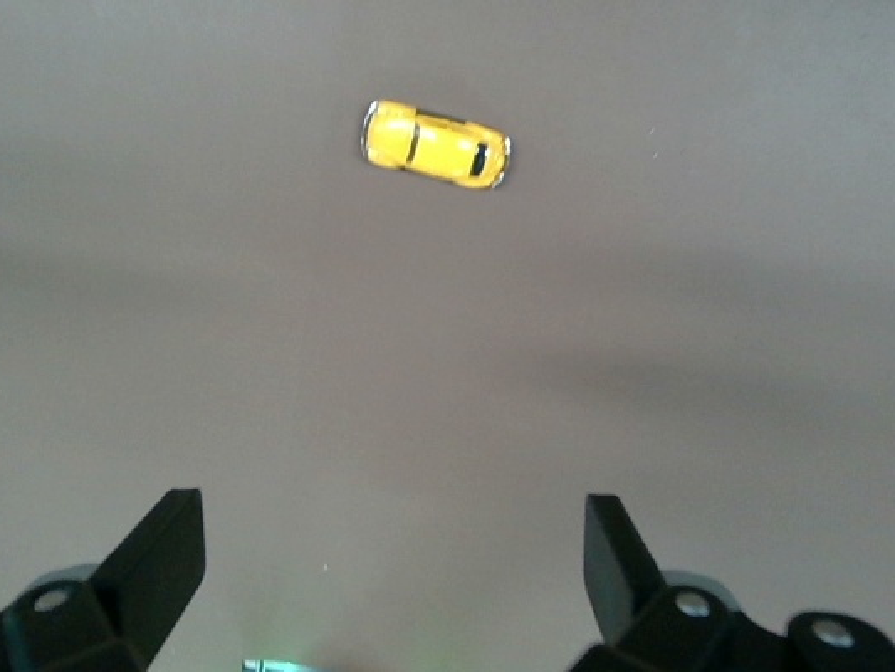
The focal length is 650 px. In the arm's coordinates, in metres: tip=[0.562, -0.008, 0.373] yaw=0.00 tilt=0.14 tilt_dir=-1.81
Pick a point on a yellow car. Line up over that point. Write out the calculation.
Yellow car: at (407, 138)
Where the gripper would land: (439, 232)
Offset right in the image ~ -0.021 m
Offset up in the image ~ 0.075 m
Image right, in the arm's axes = (cos(yaw), sin(yaw)) = (cos(0.00), sin(0.00)) = (1.000, 0.000)
Image up, in the arm's axes = (-sin(yaw), cos(yaw)) = (0.000, 1.000)
Move = offset right * image right + offset up * image up = -0.021 * (1.000, 0.000) + 0.075 * (0.000, 1.000) = (-0.021, 0.075) m
New position = tip + move = (0.562, -0.008) + (-0.021, 0.075) = (0.541, 0.067) m
Distance to move = sqrt((-0.021)**2 + 0.075**2) = 0.078 m
Lined up already (within 0.02 m)? 0.078 >= 0.02, so no
